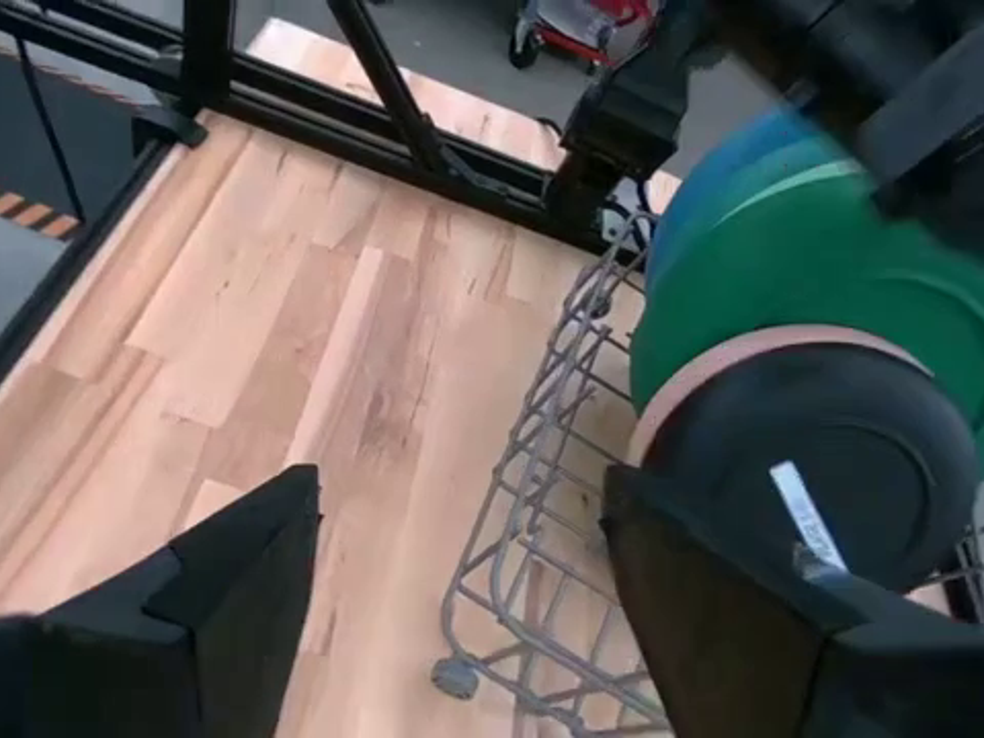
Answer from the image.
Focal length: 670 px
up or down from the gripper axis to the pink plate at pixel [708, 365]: down
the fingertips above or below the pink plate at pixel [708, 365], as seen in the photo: below
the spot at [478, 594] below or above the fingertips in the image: below
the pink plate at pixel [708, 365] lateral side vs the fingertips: right
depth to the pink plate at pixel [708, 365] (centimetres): 39.4
